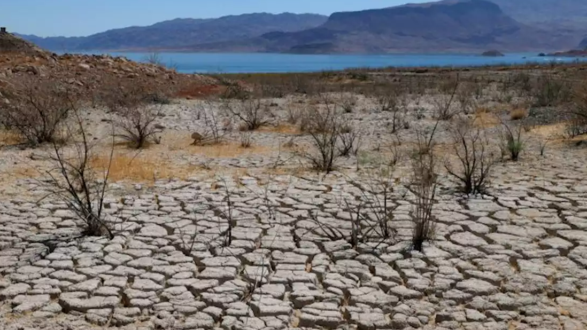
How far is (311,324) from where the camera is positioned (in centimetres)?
422

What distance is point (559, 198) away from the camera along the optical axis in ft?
23.5

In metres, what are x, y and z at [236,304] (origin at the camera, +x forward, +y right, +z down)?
(4.48, -0.39, 0.97)

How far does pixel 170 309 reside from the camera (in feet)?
14.5

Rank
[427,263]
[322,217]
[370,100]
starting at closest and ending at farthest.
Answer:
[427,263] < [322,217] < [370,100]

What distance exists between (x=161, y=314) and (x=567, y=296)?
2.83 metres

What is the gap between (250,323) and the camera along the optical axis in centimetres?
421

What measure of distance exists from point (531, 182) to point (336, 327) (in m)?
4.75

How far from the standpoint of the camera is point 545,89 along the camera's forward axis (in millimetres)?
20493

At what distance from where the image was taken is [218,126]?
47.6 feet

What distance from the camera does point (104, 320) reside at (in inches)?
168

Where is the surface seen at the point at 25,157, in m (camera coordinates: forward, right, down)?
(9.79, -4.03, -0.12)

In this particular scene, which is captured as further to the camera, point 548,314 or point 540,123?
point 540,123

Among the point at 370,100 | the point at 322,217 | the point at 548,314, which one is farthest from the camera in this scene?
the point at 370,100

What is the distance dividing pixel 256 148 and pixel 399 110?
22.2 feet

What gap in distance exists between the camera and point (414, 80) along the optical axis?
31.7 meters

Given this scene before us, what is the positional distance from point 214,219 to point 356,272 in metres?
1.92

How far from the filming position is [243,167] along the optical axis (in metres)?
9.27

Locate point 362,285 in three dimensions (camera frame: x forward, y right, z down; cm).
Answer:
(483, 52, 90)

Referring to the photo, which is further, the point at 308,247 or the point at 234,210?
the point at 234,210

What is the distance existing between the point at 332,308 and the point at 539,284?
1.59 metres

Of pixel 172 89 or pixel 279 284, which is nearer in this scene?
pixel 279 284

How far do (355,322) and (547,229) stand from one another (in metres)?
2.72
